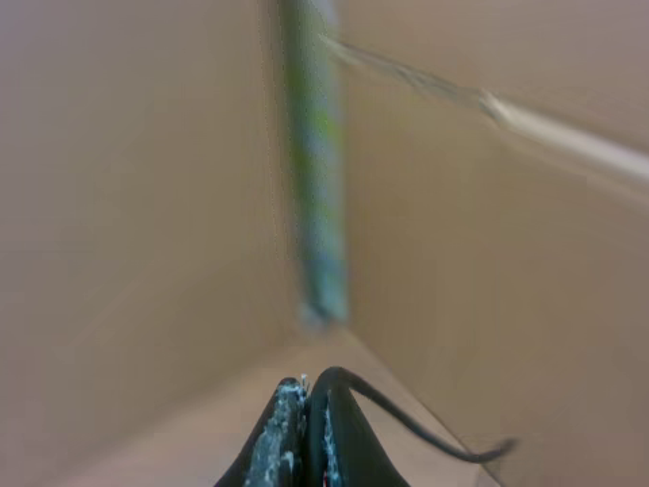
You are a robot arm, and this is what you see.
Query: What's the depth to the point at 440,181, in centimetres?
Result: 38.0 centimetres
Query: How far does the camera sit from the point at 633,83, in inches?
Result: 9.1 inches
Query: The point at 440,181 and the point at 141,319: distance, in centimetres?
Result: 37.7 centimetres
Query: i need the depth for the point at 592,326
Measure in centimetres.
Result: 31.2 centimetres
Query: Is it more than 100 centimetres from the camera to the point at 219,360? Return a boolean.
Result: false
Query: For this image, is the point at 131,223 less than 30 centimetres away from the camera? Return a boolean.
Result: false
